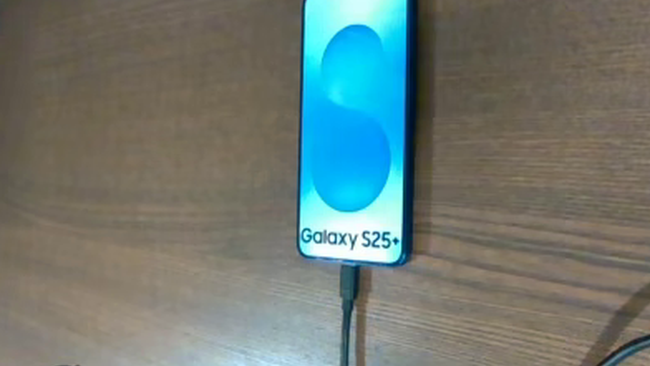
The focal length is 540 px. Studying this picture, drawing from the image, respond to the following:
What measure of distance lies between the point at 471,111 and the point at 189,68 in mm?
229

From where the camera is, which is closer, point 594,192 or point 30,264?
point 594,192

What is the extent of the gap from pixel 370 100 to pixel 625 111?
0.407 feet

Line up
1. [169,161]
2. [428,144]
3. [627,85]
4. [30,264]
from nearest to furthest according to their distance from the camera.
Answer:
1. [627,85]
2. [428,144]
3. [169,161]
4. [30,264]

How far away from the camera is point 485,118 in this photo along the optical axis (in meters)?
0.26

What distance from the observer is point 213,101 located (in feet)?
1.27

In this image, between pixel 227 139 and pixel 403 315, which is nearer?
pixel 403 315

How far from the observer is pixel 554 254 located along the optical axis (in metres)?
0.23

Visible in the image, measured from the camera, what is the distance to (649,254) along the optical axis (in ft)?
0.69

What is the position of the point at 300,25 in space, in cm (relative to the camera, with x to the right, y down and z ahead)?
(-1.4, -9.7, 33.7)

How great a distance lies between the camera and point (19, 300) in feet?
1.87

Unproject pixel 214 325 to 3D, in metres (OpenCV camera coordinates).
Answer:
(-0.076, 0.099, 0.373)

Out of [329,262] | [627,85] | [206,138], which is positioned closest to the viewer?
[627,85]

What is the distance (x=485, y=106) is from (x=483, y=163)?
0.03 metres

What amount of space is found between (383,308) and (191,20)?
0.848 feet

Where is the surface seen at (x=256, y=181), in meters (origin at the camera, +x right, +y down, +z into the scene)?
(-0.044, -0.001, 0.354)

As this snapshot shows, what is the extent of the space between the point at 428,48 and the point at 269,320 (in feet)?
0.63

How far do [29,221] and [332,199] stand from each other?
40.2cm

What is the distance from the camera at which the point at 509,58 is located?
25.2 cm

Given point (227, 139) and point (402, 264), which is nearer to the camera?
point (402, 264)

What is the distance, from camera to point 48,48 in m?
0.55

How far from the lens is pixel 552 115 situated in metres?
0.24

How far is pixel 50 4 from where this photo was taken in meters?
0.55
